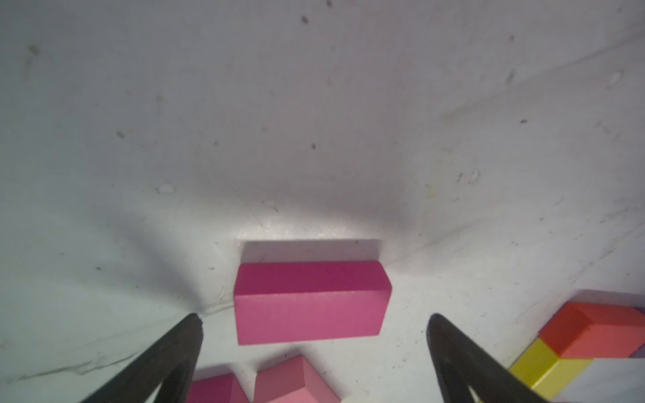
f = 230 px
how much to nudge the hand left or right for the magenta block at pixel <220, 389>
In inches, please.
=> left by 1.9 inches
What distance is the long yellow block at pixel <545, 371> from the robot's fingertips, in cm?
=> 15.9 centimeters
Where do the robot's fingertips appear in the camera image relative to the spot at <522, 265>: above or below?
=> below
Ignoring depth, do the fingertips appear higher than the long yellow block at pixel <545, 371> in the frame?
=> yes
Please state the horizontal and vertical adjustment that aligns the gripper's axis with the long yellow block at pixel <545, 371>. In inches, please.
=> right by 5.6 inches / down by 2.6 inches
